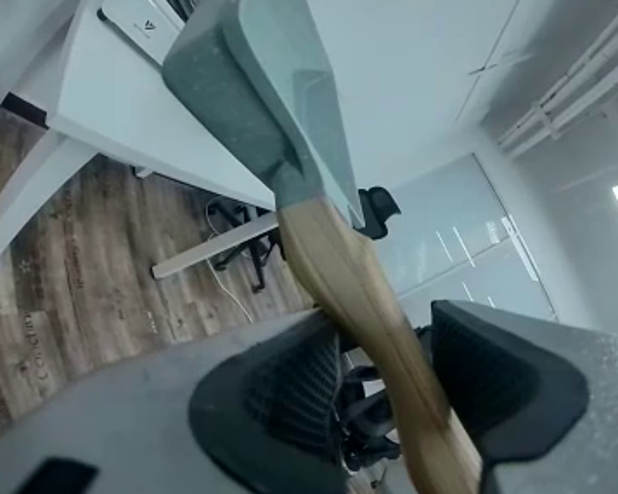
Find the handle and give the pixel. -> (362, 300)
